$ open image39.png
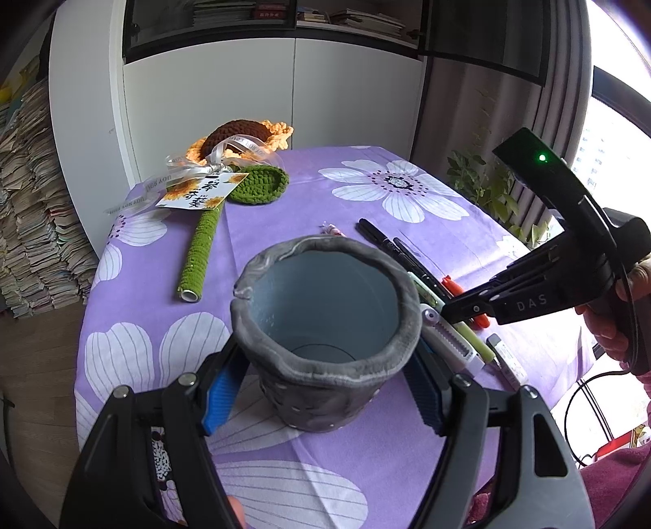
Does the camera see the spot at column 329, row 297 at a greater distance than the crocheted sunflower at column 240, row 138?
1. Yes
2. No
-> 2. No
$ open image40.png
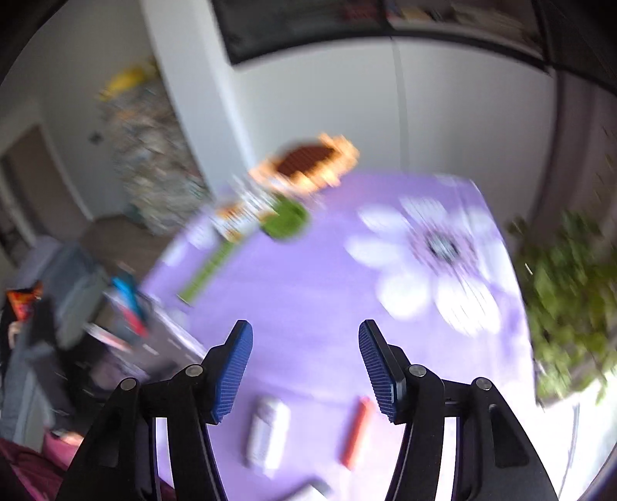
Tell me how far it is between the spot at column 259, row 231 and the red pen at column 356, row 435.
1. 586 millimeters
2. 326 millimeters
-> 2. 326 millimeters
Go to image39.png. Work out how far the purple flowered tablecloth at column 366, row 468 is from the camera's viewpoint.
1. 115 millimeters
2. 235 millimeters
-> 1. 115 millimeters
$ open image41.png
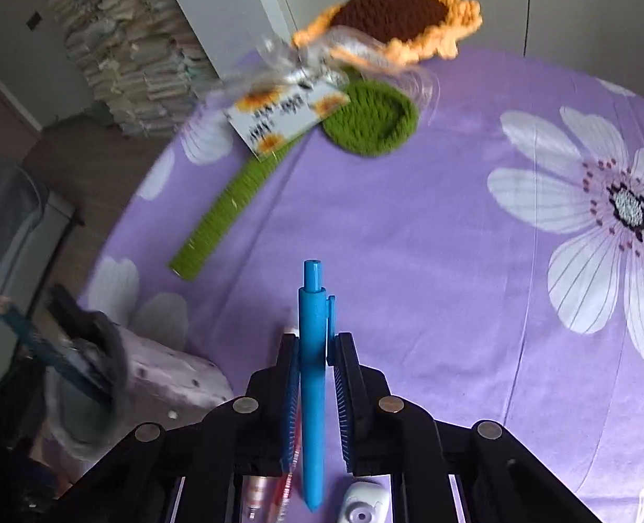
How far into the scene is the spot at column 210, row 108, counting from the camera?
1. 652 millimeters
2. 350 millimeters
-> 2. 350 millimeters
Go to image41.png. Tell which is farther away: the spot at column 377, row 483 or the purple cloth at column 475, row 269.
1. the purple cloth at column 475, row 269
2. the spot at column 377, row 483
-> 1. the purple cloth at column 475, row 269
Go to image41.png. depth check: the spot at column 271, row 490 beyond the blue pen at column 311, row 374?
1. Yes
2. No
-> 1. Yes
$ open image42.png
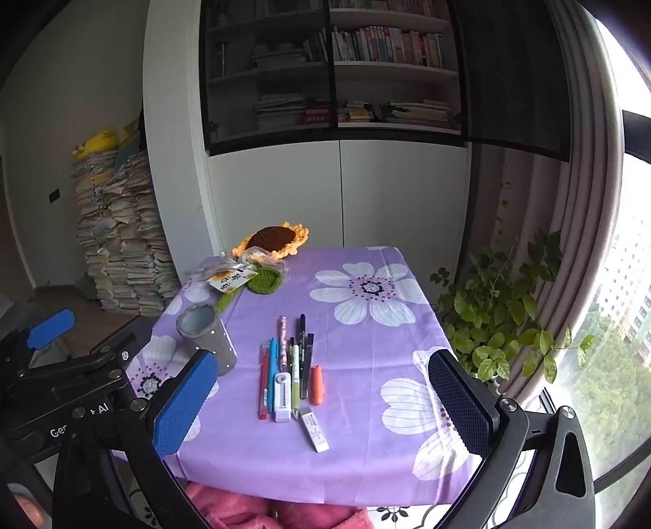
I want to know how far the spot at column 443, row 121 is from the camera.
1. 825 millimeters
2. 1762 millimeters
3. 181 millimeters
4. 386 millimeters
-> 1. 825 millimeters
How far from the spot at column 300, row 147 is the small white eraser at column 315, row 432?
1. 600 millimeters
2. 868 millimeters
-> 2. 868 millimeters
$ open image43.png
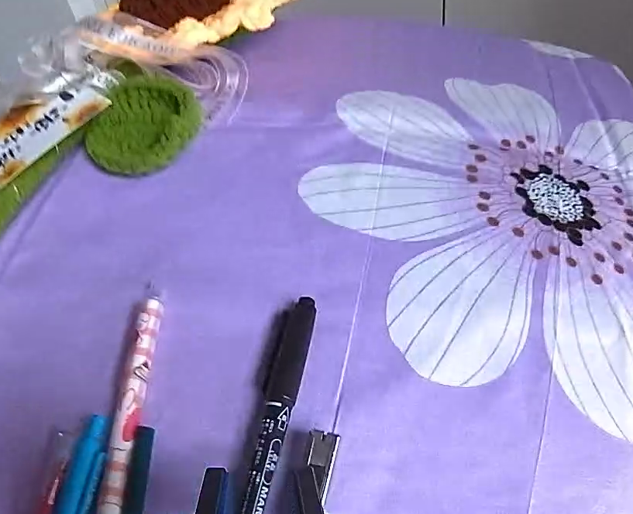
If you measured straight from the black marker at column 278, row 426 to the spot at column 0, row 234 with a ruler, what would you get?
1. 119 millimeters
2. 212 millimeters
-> 2. 212 millimeters
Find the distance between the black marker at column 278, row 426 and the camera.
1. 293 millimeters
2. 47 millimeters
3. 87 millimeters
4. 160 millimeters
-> 4. 160 millimeters
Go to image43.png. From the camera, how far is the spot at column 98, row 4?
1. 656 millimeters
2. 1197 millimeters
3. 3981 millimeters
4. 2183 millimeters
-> 1. 656 millimeters
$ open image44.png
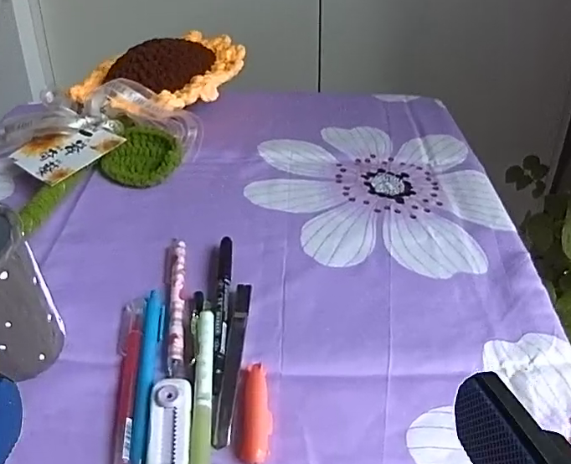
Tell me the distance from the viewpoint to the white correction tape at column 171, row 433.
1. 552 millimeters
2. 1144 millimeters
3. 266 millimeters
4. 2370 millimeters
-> 3. 266 millimeters
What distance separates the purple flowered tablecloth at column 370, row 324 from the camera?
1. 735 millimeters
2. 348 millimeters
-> 2. 348 millimeters
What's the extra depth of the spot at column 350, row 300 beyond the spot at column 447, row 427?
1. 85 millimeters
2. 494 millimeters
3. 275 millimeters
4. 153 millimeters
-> 1. 85 millimeters
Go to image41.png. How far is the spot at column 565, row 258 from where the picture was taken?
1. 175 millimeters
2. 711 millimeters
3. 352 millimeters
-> 1. 175 millimeters
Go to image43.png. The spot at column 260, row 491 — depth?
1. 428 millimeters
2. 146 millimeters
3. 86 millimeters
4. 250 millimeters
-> 2. 146 millimeters
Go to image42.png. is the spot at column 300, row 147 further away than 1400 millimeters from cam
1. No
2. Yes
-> 1. No
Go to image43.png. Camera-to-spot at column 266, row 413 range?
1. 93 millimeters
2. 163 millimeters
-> 2. 163 millimeters
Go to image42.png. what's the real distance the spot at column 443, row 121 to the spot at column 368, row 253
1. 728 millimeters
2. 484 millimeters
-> 1. 728 millimeters
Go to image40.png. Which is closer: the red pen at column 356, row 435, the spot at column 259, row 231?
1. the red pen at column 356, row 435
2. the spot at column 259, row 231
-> 1. the red pen at column 356, row 435
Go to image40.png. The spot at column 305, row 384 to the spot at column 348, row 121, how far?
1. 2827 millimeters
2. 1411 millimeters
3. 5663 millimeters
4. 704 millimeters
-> 4. 704 millimeters
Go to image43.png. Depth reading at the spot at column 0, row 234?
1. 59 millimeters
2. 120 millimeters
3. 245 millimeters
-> 3. 245 millimeters
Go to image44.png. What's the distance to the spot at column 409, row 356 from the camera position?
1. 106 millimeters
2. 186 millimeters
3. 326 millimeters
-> 3. 326 millimeters
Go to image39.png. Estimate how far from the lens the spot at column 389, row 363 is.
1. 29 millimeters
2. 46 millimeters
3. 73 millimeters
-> 3. 73 millimeters
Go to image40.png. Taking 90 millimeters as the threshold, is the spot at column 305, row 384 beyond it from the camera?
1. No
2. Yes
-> 2. Yes
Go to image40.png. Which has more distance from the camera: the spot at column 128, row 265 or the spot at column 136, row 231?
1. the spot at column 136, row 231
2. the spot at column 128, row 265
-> 1. the spot at column 136, row 231
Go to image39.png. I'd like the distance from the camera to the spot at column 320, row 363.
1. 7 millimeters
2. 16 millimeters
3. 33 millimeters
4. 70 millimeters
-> 4. 70 millimeters
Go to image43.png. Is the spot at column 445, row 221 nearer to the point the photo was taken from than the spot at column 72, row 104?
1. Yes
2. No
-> 1. Yes
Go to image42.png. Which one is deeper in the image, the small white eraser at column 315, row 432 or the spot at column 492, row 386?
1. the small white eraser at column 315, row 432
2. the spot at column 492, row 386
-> 2. the spot at column 492, row 386
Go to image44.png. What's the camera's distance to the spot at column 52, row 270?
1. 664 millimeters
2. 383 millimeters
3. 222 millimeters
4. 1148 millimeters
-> 2. 383 millimeters
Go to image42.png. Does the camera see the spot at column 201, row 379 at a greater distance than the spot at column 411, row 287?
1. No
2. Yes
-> 1. No
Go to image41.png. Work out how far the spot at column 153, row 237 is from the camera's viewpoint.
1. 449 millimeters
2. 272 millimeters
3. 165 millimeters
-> 2. 272 millimeters
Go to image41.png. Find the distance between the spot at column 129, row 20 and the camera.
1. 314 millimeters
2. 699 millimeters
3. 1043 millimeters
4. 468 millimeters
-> 2. 699 millimeters
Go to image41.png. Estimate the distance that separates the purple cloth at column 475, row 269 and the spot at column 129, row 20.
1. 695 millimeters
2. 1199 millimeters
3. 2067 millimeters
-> 2. 1199 millimeters
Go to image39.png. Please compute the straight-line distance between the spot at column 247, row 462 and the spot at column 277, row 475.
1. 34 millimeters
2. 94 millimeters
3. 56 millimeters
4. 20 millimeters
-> 4. 20 millimeters
